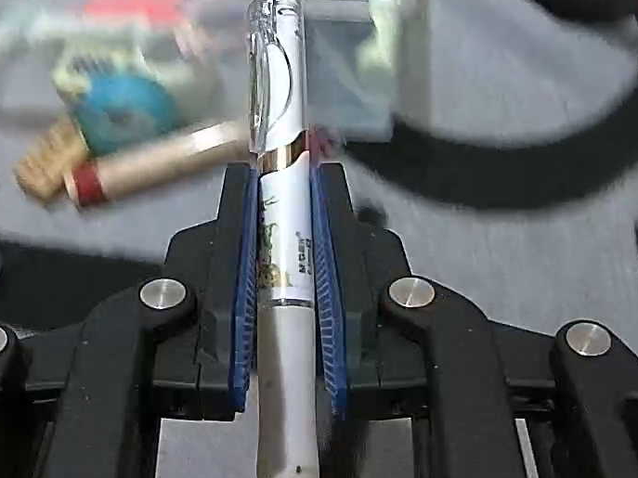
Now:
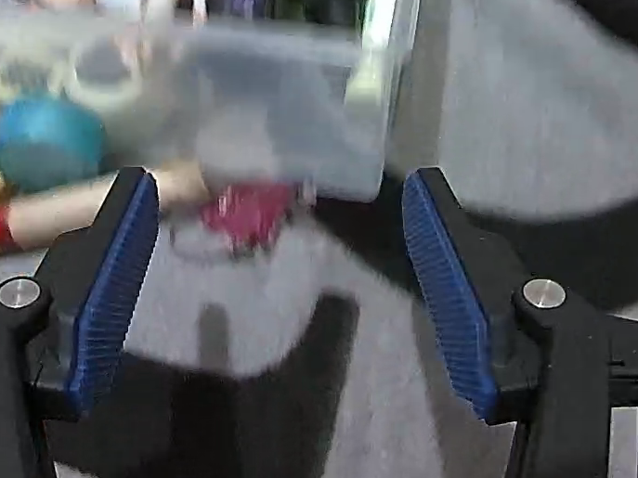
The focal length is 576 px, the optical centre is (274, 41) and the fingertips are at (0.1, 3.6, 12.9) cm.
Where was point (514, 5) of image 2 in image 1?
out of view
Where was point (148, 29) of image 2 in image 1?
[196, 21]
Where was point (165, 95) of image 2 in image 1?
[214, 71]
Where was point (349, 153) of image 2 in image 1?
[367, 100]
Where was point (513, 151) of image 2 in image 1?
[485, 99]
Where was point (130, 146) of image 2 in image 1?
[193, 110]
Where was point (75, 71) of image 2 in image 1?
[141, 54]
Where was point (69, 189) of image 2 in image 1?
[147, 146]
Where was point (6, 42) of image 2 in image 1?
[68, 41]
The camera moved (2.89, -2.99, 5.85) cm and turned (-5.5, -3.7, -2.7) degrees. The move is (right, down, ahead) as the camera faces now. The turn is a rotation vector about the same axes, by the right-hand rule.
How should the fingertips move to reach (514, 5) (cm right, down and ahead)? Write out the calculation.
In image 1: out of view, so can't triangulate
Estimated depth ≈ 21.2 cm
Right of the camera ≈ 9.4 cm
Down from the camera ≈ -1.4 cm
From the fingertips = (right, down, depth) − fingertips = (9.4, -1.4, 21.2) − (0.1, 3.6, 12.9) = (9.3, -5.0, 8.3) cm
Between the fingers? no
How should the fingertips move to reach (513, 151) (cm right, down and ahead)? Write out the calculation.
In image 1: (485, 99)
Lens distortion: large, but it has little effect on this depth
With the camera's turn undone = (485, 99) rotated by (5.5, 3.7, 2.7) degrees = (525, 55)
Disparity in y = 55 − 151 = -96 px
Pixels from centre = 55 − 41 = 14 px
Depth = (focal length × move down − pixels from centre × move ahead) / disparity = (576 × (-2.99) − 14 × 5.85) / (-96) = (-1722.24 − 81.9) / (-96) = -1804.14 / (-96) = 18.8 cm
Right of the camera ≈ 8.4 cm
Down from the camera ≈ 3.9 cm
From the fingertips = (right, down, depth) − fingertips = (8.4, 3.9, 18.8) − (0.1, 3.6, 12.9) = (8.3, 0.3, 5.9) cm
Between the fingers? no
